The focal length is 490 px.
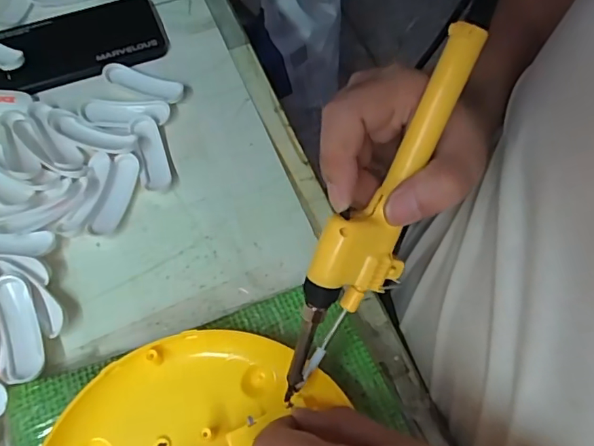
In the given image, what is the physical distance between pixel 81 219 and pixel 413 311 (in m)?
0.25

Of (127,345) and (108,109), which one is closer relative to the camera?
(127,345)

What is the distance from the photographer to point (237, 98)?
427 mm

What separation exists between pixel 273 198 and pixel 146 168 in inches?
4.06

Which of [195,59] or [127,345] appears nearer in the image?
[127,345]

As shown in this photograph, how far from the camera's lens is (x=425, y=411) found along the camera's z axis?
320 millimetres

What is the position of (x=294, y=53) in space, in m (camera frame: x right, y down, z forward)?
(-0.003, -0.280, 0.813)

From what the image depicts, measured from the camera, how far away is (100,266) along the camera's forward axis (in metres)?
0.36

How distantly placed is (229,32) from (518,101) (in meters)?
0.29

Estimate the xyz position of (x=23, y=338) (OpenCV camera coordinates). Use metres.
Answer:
(-0.176, 0.074, 0.316)

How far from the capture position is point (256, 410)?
293mm

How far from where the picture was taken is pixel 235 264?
0.36m

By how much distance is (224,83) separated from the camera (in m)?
0.43

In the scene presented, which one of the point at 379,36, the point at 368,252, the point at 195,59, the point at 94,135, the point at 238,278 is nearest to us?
the point at 368,252

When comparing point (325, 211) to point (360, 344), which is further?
point (325, 211)

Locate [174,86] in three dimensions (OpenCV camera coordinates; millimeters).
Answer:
(-103, -116, 416)

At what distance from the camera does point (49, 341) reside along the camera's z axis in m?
0.33

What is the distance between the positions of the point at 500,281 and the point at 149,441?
0.22 meters

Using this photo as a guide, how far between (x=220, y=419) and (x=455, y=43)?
24.1 cm

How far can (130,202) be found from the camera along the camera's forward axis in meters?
0.38

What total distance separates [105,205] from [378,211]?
22.3 cm

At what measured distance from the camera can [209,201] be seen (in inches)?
15.08

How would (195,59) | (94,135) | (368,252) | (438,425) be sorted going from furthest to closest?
(195,59) > (94,135) > (438,425) > (368,252)
